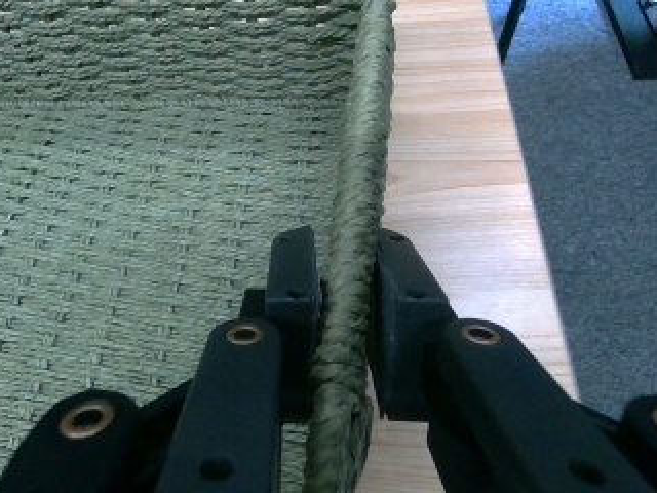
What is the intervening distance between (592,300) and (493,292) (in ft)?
2.472

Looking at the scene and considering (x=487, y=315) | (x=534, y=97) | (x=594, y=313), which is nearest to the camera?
(x=487, y=315)

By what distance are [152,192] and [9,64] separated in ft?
0.361

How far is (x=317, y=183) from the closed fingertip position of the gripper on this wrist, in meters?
0.109

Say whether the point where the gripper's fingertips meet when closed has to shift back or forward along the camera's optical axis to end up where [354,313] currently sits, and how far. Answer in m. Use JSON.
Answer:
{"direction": "back", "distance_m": 0.030}

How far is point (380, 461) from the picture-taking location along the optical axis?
0.550 feet

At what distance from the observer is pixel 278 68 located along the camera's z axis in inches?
8.66

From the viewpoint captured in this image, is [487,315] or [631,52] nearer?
[487,315]

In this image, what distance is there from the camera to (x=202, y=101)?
0.790 feet

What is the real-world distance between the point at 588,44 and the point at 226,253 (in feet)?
3.994

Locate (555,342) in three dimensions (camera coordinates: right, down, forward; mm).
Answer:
(90, 38, 185)

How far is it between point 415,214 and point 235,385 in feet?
0.546

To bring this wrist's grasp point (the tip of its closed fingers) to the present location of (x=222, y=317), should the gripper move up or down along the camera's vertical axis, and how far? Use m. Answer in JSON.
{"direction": "down", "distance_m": 0.024}

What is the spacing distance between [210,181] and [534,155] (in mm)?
911

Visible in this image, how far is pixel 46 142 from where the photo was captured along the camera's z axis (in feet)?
0.776

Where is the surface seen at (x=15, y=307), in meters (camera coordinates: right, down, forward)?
(-0.144, 0.028, 0.194)

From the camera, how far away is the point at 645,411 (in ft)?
0.197

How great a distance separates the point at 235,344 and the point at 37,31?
22.7 cm

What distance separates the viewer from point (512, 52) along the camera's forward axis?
43.49 inches

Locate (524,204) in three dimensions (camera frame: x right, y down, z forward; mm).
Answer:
(90, -19, 214)

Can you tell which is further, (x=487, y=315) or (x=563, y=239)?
(x=563, y=239)

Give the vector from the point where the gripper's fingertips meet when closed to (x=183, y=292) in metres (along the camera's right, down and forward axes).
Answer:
(-0.064, 0.014, 0.082)

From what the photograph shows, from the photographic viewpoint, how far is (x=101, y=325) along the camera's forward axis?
0.189 metres

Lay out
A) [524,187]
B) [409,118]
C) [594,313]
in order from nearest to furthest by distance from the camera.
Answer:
[524,187]
[409,118]
[594,313]

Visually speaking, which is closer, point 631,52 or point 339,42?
point 339,42

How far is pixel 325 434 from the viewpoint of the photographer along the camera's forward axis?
70 millimetres

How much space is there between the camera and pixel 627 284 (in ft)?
2.764
